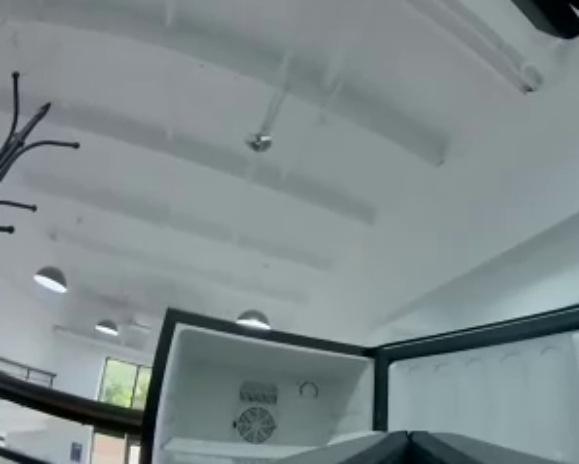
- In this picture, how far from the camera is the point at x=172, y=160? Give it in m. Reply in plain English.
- It's about 3.46 m away.
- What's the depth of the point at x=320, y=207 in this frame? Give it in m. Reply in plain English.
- I'd say 3.62 m.
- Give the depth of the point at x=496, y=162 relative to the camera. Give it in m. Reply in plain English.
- Estimated at 2.26 m.
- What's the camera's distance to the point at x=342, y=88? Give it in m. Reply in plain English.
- Roughly 2.62 m.
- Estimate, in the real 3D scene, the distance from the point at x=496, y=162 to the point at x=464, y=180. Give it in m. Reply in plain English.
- Estimated: 0.37 m.
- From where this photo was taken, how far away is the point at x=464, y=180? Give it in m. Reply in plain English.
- I'd say 2.57 m.
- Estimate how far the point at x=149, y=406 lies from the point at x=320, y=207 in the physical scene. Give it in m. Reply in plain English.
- Around 3.21 m.
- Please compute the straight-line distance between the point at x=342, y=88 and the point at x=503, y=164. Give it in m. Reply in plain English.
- I'd say 1.61 m.
